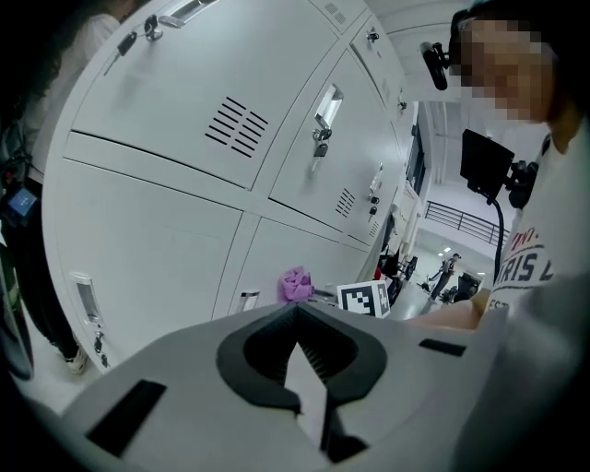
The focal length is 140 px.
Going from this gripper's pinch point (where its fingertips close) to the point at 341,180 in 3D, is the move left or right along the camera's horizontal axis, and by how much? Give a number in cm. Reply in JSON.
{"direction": "right", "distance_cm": 9.7}

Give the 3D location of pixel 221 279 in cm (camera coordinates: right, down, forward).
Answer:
(-12.0, 7.2, 20.6)

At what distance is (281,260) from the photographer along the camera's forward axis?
10.78 inches

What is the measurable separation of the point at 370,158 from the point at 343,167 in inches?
5.47

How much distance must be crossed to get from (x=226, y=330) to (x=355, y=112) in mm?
426

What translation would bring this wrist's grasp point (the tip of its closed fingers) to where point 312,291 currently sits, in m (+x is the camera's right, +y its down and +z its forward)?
(0.028, 0.070, 0.182)

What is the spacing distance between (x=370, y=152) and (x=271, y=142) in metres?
0.308

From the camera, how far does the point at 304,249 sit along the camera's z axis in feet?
1.000

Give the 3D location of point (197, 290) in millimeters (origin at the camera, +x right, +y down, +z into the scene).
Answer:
(-154, 87, 185)

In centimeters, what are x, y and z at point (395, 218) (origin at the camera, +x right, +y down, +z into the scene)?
(89.4, -16.1, 109.3)

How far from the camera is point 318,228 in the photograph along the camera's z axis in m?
0.308

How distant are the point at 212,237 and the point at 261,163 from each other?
12.4 centimetres

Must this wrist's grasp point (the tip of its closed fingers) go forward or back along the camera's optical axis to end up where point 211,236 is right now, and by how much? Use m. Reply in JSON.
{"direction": "forward", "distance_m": 0.065}

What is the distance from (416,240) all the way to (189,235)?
6715mm

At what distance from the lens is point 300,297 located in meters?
0.275

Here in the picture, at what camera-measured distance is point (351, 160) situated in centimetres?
29.6

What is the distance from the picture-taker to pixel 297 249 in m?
0.289

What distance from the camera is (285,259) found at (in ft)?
0.915

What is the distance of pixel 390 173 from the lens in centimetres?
46.8

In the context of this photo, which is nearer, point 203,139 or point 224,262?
point 203,139

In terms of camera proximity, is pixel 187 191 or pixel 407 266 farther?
pixel 407 266

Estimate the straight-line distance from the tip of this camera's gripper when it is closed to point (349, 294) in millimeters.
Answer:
137

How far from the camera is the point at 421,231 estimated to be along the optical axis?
13.921ft

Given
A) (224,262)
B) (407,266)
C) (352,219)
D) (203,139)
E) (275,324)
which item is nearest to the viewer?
(275,324)

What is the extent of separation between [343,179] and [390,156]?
1.058 ft

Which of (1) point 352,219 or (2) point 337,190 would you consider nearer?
(2) point 337,190

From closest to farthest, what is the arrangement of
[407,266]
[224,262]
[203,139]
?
[203,139] < [224,262] < [407,266]
